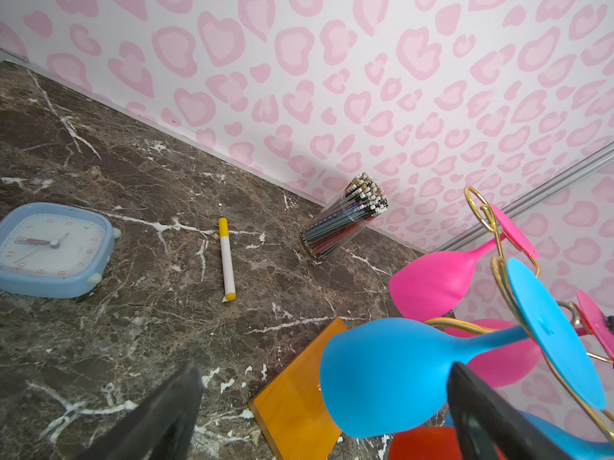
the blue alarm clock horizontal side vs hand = left
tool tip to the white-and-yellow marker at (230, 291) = 33.5 cm
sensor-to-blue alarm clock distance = 26.9 cm
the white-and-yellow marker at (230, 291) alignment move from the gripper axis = left 13.6 cm, then down 16.9 cm
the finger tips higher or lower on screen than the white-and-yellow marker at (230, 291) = lower
